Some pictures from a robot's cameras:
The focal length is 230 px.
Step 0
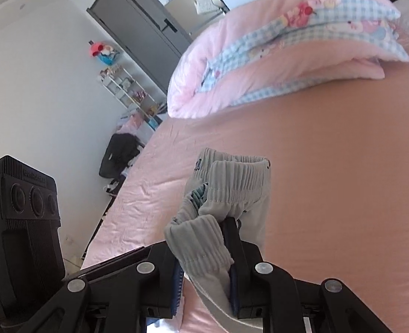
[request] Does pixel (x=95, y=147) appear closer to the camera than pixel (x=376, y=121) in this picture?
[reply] no
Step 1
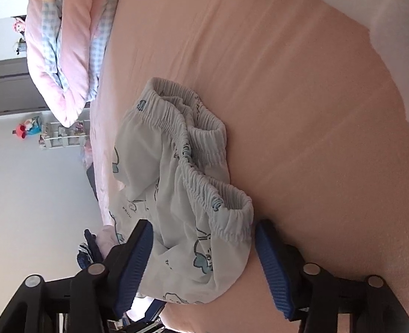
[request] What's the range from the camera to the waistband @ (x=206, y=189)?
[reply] 0.4 feet
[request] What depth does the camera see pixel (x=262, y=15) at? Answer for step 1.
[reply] 0.3 feet
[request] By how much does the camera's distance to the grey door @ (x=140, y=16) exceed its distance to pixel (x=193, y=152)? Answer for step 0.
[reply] 4.3 feet
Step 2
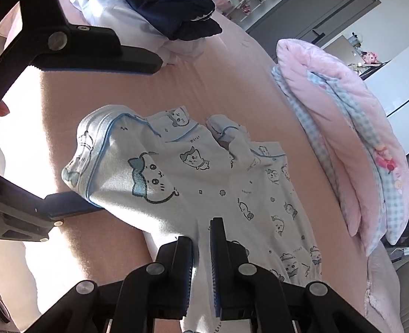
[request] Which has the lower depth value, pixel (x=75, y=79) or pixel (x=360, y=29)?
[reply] pixel (x=75, y=79)
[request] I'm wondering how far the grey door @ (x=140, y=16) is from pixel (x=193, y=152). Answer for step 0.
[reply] 7.5 feet
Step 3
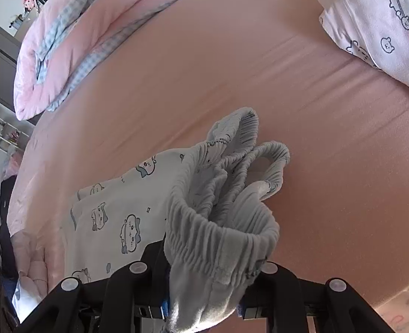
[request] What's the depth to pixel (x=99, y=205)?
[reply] 0.8 feet
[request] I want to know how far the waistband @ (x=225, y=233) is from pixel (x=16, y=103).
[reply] 3.4 feet
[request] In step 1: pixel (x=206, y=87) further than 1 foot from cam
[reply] no
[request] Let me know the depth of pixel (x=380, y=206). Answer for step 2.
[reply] 2.1 feet
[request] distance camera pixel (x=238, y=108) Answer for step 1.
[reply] 0.4 feet
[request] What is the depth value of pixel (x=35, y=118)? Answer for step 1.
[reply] 7.7 feet
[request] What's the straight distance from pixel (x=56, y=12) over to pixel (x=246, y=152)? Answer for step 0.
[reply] 9.7 feet
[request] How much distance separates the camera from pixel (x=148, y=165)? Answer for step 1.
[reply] 0.5 feet
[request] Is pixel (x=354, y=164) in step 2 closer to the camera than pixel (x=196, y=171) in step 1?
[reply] no
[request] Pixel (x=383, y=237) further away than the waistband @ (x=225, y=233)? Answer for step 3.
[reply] yes
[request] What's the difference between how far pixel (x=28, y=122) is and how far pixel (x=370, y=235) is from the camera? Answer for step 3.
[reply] 7.7 feet
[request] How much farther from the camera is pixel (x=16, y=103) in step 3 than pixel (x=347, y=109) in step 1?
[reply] 2.0 feet
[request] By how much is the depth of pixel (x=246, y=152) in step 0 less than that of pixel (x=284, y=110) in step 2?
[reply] 0.4 feet
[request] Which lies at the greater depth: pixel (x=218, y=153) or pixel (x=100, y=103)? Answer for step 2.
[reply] pixel (x=218, y=153)
